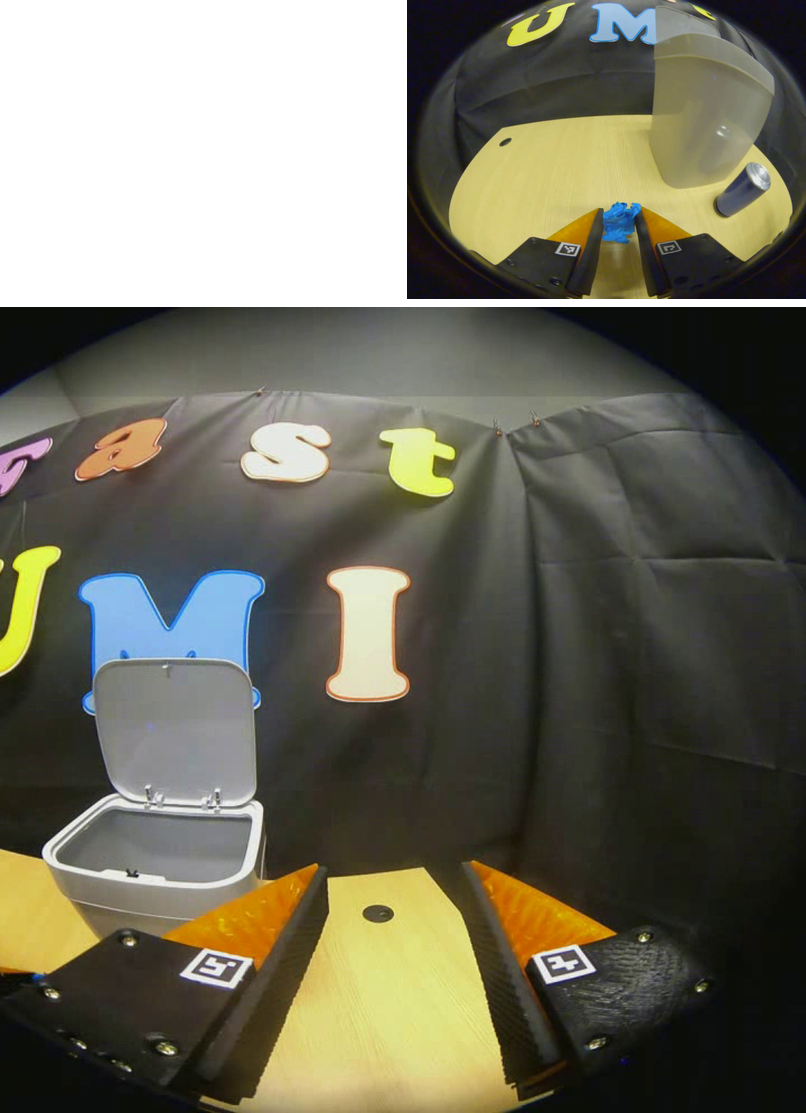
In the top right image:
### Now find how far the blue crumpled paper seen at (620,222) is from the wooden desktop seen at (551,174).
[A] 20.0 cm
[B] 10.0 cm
A

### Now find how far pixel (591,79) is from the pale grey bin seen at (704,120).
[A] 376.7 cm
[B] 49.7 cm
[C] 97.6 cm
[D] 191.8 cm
B

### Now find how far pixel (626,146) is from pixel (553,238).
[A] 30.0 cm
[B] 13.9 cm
A

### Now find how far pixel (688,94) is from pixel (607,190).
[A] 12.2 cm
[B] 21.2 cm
B

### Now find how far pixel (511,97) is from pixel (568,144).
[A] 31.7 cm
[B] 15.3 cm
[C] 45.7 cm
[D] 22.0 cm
C

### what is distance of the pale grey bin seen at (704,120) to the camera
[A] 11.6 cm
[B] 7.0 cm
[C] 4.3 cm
A

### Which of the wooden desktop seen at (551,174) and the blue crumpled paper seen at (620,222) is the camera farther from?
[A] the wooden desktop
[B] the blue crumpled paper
A

